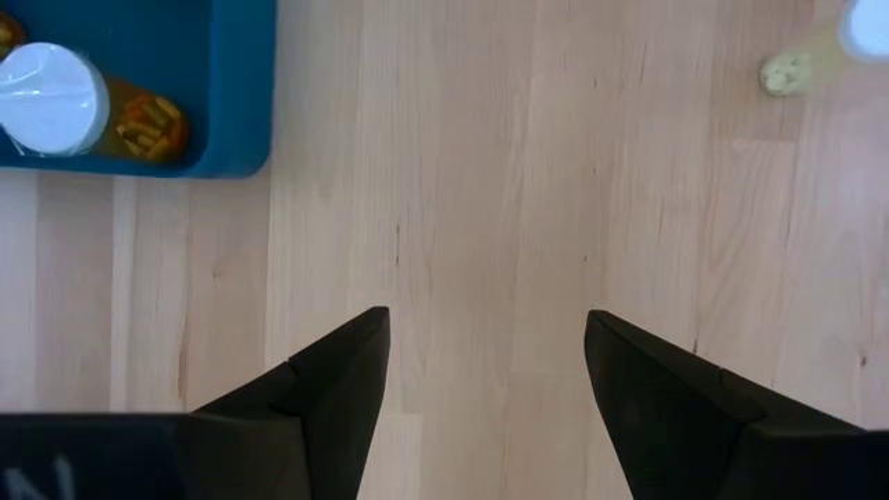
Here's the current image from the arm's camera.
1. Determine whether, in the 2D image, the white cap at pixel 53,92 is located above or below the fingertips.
The white cap at pixel 53,92 appears above the fingertips in the 2D image.
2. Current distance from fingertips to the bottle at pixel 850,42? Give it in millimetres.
194 mm in a straight line.
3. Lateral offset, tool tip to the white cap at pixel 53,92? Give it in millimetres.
Close to 176 mm to the left.
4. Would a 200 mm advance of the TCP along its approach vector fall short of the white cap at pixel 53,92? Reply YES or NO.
NO
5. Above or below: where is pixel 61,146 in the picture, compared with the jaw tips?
In the picture, pixel 61,146 is above the jaw tips.
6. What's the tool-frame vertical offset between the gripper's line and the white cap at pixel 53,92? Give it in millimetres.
Move 56 mm up.
